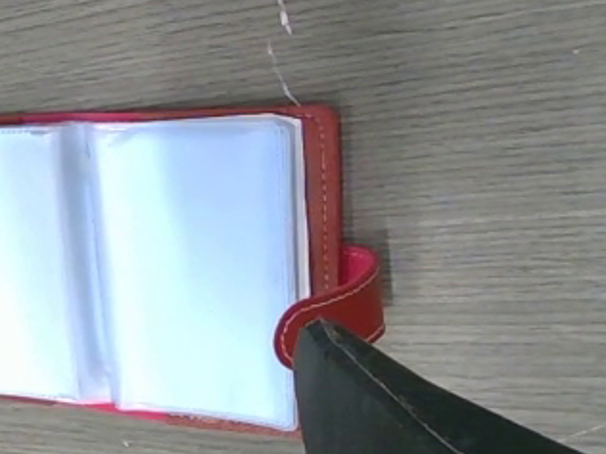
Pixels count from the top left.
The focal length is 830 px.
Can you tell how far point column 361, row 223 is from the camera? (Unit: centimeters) The depth at point column 361, row 223 is 24.9 cm.
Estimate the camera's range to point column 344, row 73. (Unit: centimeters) The camera sees point column 344, row 73 at a depth of 23.9 cm.
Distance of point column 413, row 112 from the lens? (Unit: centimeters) From the look of it, point column 413, row 112 is 23.9 cm from the camera.
